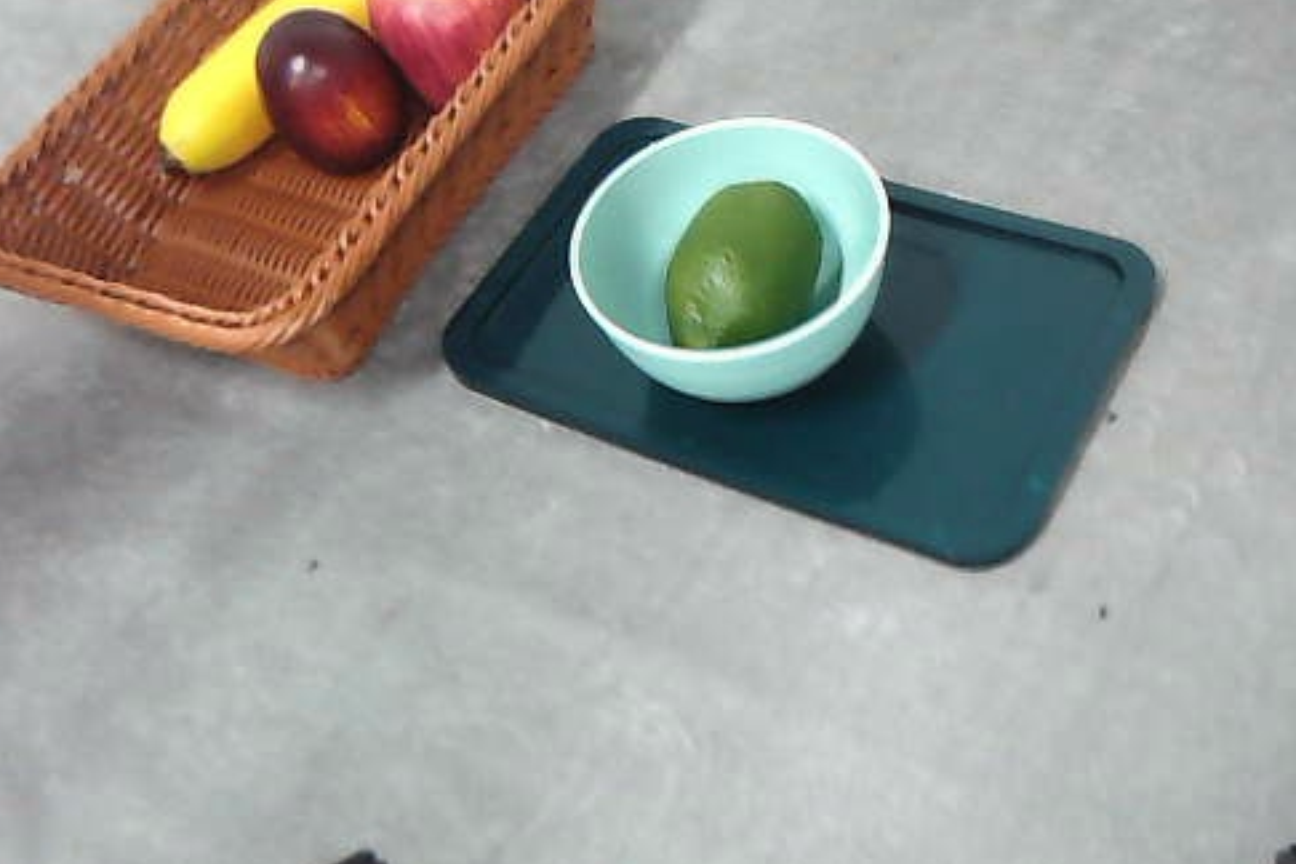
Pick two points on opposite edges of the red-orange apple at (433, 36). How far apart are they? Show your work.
True span ~ 5.6 cm
Endpoints: (374, 36), (500, 36)
Span in the image = 500 - 374 = 126 px
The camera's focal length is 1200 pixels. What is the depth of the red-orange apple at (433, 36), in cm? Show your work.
Depth = focal length * true span / span in the image = 1200 * 5.6 / 126 = 53.3 cm
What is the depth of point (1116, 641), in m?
0.409
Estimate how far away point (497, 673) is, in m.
0.431
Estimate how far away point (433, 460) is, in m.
0.483
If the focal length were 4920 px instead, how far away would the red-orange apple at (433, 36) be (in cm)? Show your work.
Depth = focal length * true span / span in the image = 4920 * 5.6 / 126 = 218.7 cm
